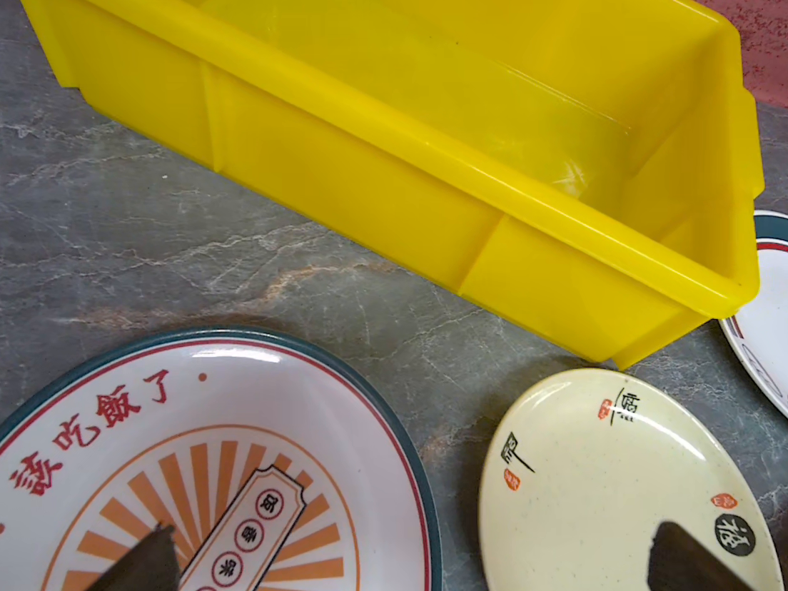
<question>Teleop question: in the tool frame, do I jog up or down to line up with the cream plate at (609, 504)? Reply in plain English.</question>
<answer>For pointing at the cream plate at (609, 504), the required vertical shift in the gripper frame is down.</answer>
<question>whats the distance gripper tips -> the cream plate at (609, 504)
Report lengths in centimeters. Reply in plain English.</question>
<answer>The cream plate at (609, 504) is located 18.5 centimeters from the end effector's fingertips.</answer>
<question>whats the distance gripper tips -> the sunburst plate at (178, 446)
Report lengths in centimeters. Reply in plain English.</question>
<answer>The sunburst plate at (178, 446) is located 14.8 centimeters from the end effector's fingertips.</answer>
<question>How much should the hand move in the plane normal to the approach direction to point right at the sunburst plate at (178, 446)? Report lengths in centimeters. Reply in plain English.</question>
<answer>The in-plane displacement from the gripper axis to the sunburst plate at (178, 446) amounts to 9.7 centimeters left and 6.3 centimeters down.</answer>
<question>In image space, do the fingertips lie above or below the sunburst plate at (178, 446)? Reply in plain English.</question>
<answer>The fingertips appear below the sunburst plate at (178, 446) in the image.</answer>
